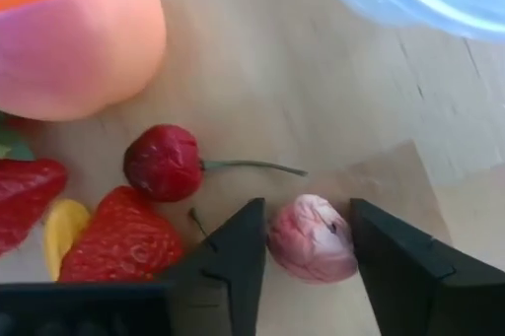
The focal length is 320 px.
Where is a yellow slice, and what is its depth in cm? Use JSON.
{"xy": [68, 214], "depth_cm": 10.1}
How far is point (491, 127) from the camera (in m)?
0.108
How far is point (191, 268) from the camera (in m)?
0.061
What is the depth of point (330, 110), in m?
0.107
